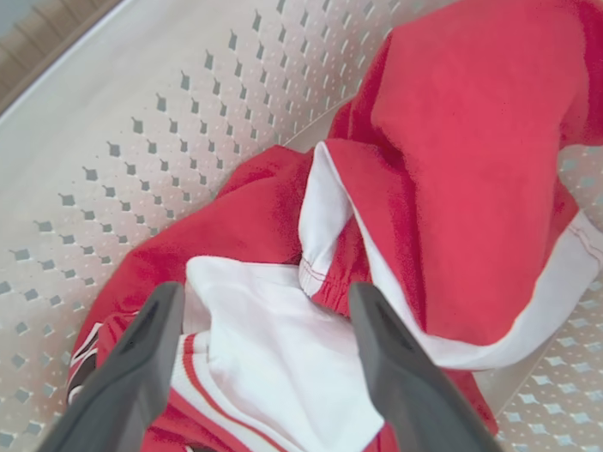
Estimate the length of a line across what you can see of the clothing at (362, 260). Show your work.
Actual span ≈ 17.3 cm
Edge pixels: (231, 175), (516, 360)
Span in the image = √((516 − 231)² + (360 − 175)²) = 340 px
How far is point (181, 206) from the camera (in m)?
0.235
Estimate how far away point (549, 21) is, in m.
0.146
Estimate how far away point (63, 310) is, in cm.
20.0
